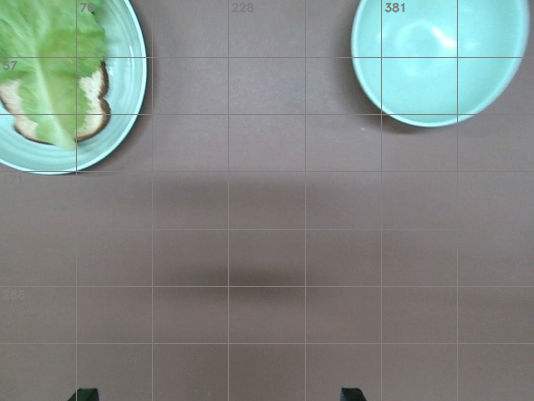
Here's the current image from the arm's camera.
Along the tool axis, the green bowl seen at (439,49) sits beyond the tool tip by 21.3 centimetres.
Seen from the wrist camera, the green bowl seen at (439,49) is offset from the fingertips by 18.1 centimetres right.
